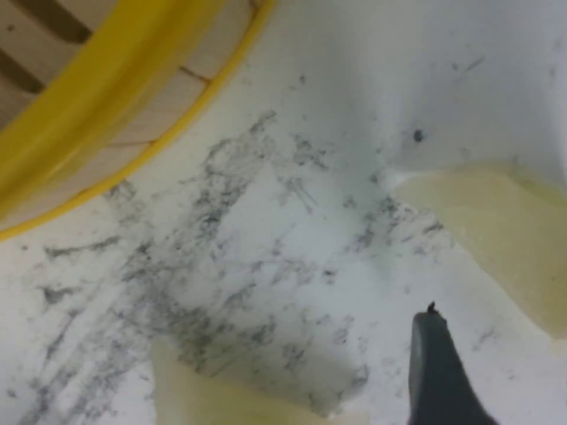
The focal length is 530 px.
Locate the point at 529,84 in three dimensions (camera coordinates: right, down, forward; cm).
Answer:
(6.3, -3.3, 13.6)

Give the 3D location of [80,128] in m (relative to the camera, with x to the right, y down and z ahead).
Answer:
(-0.028, -0.011, 0.074)

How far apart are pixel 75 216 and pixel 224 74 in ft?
0.175

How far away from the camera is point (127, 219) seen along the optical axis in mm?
141

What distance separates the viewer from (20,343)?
0.145 metres

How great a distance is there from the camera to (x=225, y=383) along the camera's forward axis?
146 millimetres

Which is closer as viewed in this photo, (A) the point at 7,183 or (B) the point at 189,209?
(A) the point at 7,183

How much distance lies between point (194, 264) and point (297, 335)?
0.112 ft

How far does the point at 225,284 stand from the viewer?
0.143 meters

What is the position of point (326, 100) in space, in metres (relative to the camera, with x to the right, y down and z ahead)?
(0.011, -0.029, 0.137)

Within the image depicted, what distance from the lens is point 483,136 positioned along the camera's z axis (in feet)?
0.452

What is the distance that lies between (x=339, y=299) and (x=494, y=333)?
0.044m

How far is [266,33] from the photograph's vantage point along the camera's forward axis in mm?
135

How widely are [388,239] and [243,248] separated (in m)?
0.039

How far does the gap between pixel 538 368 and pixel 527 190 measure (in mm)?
51

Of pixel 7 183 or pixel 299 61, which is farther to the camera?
pixel 299 61

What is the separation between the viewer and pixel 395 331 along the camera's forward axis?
0.145m

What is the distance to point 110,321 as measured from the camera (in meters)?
0.145

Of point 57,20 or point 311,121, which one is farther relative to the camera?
point 311,121

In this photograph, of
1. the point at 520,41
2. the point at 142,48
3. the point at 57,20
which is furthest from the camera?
the point at 520,41

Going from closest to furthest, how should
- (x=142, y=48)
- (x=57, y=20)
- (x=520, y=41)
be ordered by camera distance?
(x=142, y=48) < (x=57, y=20) < (x=520, y=41)

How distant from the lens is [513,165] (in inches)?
5.47

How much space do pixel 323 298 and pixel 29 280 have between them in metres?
0.078
